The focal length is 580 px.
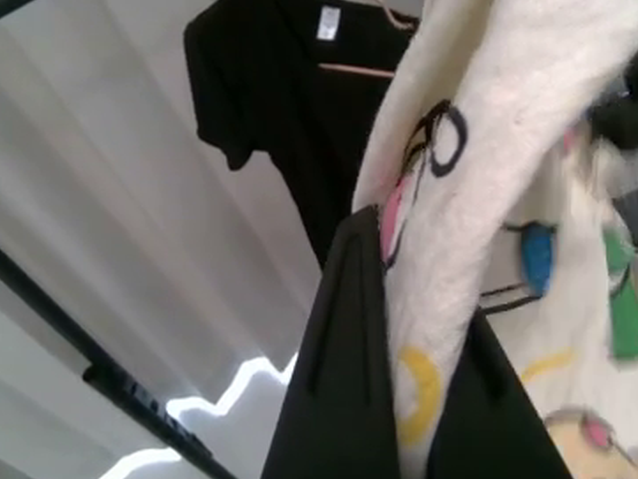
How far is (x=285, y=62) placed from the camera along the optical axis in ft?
2.160

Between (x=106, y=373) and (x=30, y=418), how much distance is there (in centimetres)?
69.1

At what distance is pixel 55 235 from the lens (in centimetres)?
108.4

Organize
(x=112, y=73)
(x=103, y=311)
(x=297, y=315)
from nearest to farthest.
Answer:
(x=112, y=73)
(x=103, y=311)
(x=297, y=315)

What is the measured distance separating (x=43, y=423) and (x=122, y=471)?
0.802ft

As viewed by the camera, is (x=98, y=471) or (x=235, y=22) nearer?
(x=235, y=22)

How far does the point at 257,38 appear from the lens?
65.6 centimetres

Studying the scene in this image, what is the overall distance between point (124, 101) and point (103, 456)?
875mm

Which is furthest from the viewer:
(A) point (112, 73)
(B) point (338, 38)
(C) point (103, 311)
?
(C) point (103, 311)

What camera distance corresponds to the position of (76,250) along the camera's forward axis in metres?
1.119

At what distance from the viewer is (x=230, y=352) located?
1.467m

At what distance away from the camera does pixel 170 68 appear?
103.2cm

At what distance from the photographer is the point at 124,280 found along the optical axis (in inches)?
47.64

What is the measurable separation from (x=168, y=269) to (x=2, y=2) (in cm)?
83.4

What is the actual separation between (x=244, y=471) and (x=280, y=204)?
2.042 ft

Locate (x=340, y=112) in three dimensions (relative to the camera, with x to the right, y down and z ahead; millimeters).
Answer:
(26, -147, 667)

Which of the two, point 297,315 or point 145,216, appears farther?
point 297,315

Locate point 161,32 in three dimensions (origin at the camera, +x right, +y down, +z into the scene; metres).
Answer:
(-0.269, -0.356, 0.992)

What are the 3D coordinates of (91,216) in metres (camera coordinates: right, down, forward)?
(-0.433, -0.043, 1.102)

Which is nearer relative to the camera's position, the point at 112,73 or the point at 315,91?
the point at 315,91

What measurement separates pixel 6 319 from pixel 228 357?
54.8 cm

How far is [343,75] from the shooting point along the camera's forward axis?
62.9 centimetres

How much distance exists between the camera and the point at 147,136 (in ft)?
3.518
